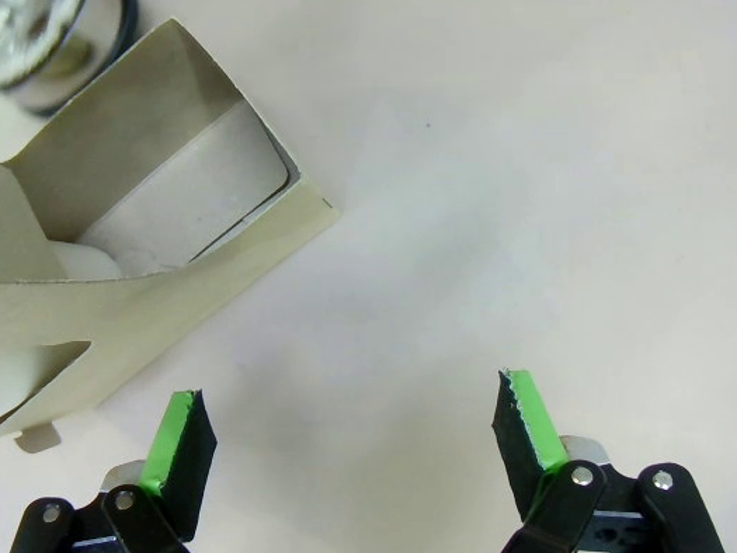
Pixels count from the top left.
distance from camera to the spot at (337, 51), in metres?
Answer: 0.246 m
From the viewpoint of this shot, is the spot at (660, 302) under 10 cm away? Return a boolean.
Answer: false
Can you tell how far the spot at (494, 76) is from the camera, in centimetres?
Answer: 23.7 cm
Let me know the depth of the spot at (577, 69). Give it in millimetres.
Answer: 233 mm
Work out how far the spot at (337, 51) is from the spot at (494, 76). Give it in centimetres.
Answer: 8.2 cm
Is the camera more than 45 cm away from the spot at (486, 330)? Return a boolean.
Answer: false
